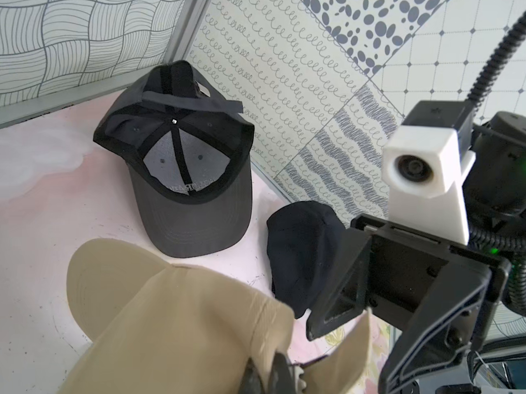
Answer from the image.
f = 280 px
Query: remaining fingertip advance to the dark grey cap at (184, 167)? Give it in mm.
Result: 407 millimeters
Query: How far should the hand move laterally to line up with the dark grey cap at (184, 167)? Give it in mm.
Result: left by 142 millimeters
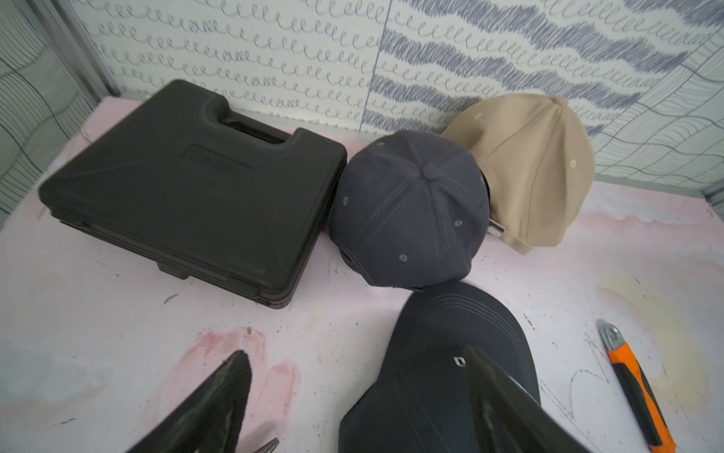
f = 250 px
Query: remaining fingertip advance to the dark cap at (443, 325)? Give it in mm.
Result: 127 millimeters
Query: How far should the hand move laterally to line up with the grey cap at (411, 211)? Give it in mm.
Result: right by 48 millimeters
